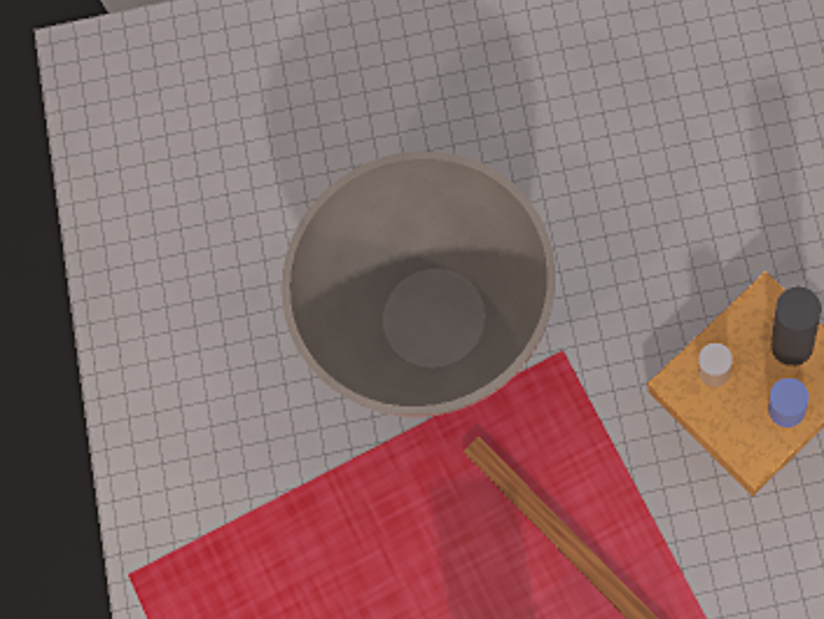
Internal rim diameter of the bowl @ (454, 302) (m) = 0.12
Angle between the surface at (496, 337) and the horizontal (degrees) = 50
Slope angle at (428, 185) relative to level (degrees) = 67
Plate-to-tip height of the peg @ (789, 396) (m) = 0.02
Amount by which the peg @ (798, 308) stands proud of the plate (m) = 0.06
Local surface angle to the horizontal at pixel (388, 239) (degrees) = 53
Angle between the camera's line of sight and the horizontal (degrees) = 72
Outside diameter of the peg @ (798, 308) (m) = 0.02
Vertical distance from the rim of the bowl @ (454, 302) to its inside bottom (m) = 0.06
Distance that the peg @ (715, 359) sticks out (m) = 0.02
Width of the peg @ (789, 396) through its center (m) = 0.02
